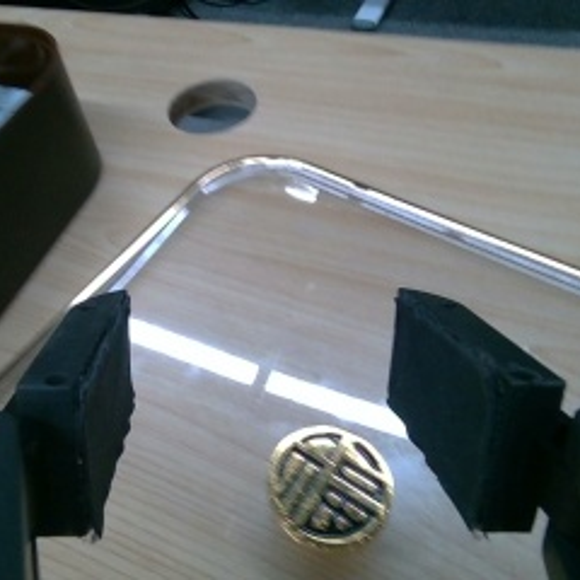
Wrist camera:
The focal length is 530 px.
1. Looking at the picture, what's the actual width of the round gold medallion-shaped knob at (332, 489)?
[A] 4 centimeters
[B] 6 centimeters
A
2. How far off is the round gold medallion-shaped knob at (332, 489) from whoever took this picture?
[A] 30 centimeters
[B] 15 centimeters
B
